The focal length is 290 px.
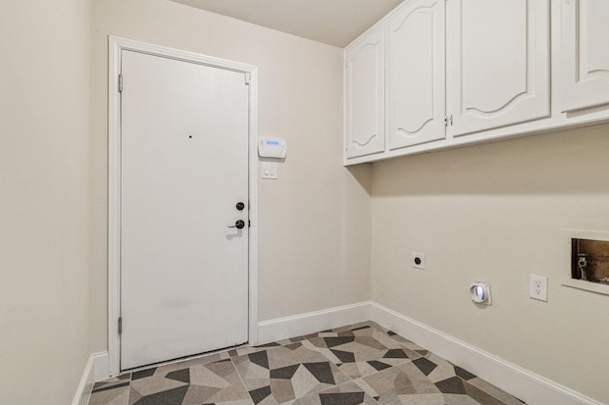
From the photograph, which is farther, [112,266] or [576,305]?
[112,266]

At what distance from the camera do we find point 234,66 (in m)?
2.18

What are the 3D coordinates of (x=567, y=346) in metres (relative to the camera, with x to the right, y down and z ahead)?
(1.28, 0.70, 1.44)

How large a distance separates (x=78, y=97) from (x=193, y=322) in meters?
1.53

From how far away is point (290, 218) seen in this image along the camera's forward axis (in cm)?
241

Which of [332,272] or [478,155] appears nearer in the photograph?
[478,155]

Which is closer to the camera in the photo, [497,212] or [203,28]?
[497,212]

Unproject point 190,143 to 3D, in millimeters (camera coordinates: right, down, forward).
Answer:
(-790, -409, 2035)

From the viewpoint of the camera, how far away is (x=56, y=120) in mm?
1154

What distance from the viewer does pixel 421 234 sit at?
87.9 inches

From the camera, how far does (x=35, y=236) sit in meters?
0.93

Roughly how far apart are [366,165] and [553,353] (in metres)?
1.81

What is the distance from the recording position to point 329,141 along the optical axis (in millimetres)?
2587

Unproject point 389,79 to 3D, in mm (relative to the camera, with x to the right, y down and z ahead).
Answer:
(619, -891, 2131)

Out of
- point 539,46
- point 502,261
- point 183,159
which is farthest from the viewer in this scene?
point 183,159

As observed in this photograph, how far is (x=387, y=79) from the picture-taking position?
7.05 ft

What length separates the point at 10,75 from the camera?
0.77 meters

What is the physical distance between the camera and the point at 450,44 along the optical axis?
168 cm

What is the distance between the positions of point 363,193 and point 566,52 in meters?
1.69

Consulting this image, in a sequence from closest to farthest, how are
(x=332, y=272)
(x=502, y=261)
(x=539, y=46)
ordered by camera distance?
(x=539, y=46), (x=502, y=261), (x=332, y=272)

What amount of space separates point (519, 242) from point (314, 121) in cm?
169

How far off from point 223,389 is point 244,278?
0.73 meters

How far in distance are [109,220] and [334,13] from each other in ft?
6.85
